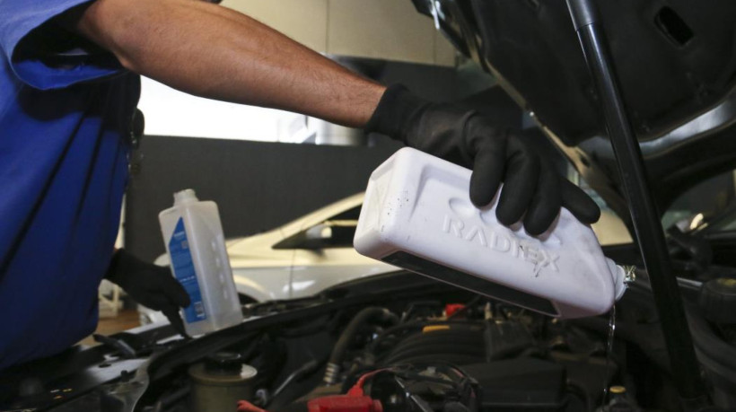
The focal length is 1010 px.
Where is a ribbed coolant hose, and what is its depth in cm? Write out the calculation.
Location: (351, 336)
Edge pixels: (322, 381), (381, 308)
Apparent size = sqrt((381 - 322)**2 + (381 - 308)**2) = 94 px
Actual size ~ 13.1 cm
Depth = focal length * actual size / apparent size = 1010 * 13.1 / 94 = 140.8 cm
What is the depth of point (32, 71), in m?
1.079
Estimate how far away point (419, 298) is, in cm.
166.0
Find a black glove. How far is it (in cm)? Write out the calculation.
Location: (484, 159)
Edge pixels: (381, 98), (593, 222)
Apparent size = sqrt((593 - 381)**2 + (222 - 98)**2) = 246 px
Actual size ~ 23.6 cm
Depth = focal length * actual size / apparent size = 1010 * 23.6 / 246 = 96.9 cm
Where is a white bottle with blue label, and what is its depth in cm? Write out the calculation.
Location: (200, 264)
Edge pixels: (182, 190), (216, 328)
Apparent size = sqrt((216 - 182)**2 + (328 - 190)**2) = 142 px
Actual size ~ 20.5 cm
Depth = focal length * actual size / apparent size = 1010 * 20.5 / 142 = 145.8 cm
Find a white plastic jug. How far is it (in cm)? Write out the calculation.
Location: (477, 242)
Edge pixels: (367, 194), (617, 296)
Apparent size = sqrt((617 - 367)**2 + (296 - 194)**2) = 270 px
Actual size ~ 25.8 cm
Depth = focal length * actual size / apparent size = 1010 * 25.8 / 270 = 96.5 cm
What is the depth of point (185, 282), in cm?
145.3
